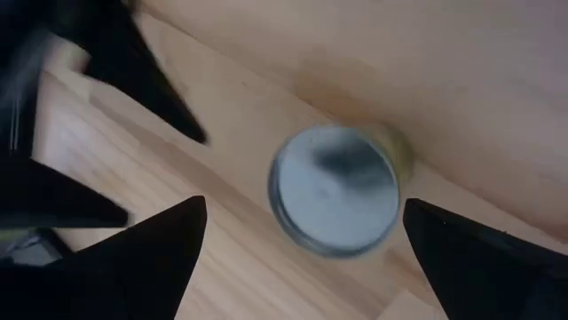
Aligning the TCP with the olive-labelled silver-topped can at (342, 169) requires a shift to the right.
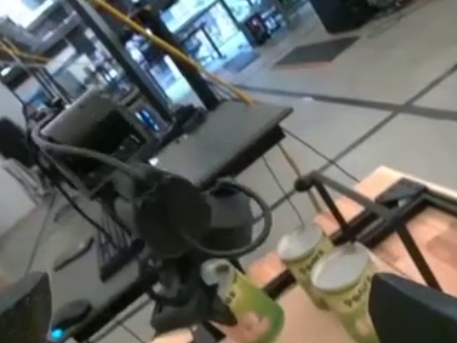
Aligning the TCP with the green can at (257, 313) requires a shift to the right.
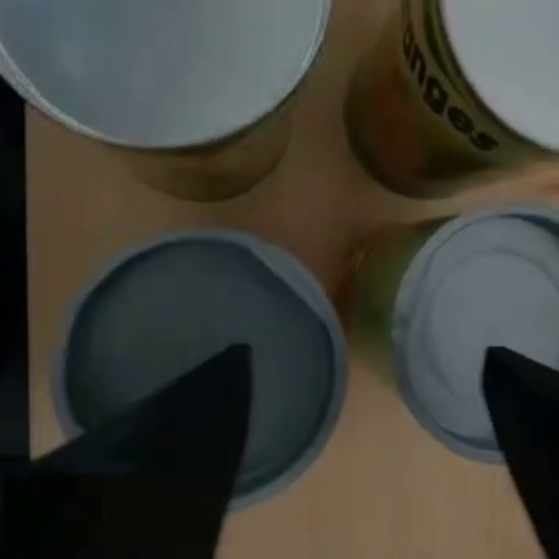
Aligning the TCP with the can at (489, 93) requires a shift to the right.
